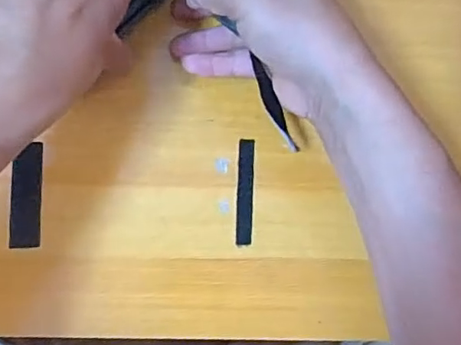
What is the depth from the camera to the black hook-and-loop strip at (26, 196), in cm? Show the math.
Opposite edges: (29, 145), (25, 250)
Physical size parallel to the image plane ≈ 6.8 cm
Apparent size = sqrt((29 - 25)^2 + (250 - 145)^2) = 105 px
Focal length ≈ 550 px
Distance = focal length * physical size / apparent size = 550 * 6.8 / 105 = 35.6 cm
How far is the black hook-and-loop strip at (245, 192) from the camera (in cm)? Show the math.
Opposite edges: (247, 139), (243, 247)
Physical size parallel to the image plane ≈ 7.3 cm
Apparent size = sqrt((247 - 243)^2 + (247 - 139)^2) = 108 px
Distance = focal length * physical size / apparent size = 550 * 7.3 / 108 = 37.2 cm
